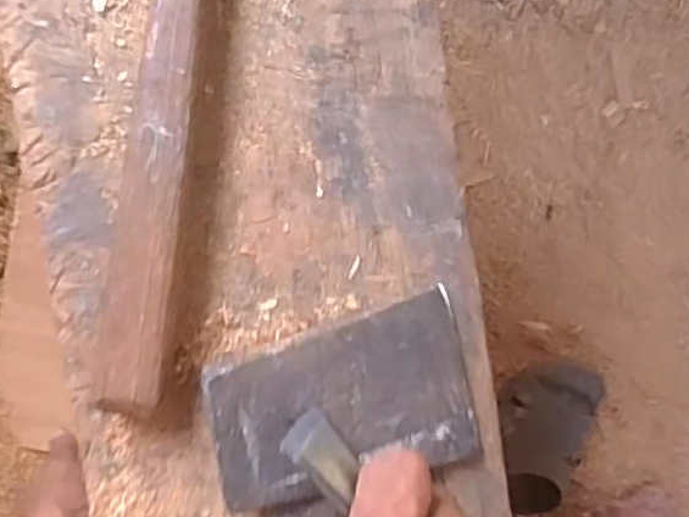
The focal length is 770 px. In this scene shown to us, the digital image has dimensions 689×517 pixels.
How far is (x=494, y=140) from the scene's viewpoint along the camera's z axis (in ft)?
3.113

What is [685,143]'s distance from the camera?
3.202 ft

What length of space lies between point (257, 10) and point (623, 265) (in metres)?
0.780

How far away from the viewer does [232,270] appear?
33.0cm

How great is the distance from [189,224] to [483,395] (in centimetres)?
14.9

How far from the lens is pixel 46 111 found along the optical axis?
1.053 ft

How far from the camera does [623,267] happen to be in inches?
38.77

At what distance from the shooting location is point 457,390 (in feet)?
1.096

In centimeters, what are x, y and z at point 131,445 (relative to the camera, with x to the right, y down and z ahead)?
(-9.2, 8.0, 33.1)

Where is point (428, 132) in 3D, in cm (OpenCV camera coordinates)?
(3.6, -5.5, 33.1)

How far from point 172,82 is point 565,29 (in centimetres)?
74.4

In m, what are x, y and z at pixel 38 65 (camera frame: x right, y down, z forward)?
(-0.128, -0.081, 0.319)

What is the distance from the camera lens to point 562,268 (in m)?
0.974

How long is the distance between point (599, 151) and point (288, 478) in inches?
30.56

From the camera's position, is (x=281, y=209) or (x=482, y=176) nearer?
(x=281, y=209)

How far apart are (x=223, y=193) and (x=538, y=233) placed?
70.4 centimetres

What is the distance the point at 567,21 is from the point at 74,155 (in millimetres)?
755

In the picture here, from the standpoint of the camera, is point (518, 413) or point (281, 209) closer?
point (281, 209)

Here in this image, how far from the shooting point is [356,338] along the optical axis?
316 millimetres

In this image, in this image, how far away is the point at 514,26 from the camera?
3.014ft
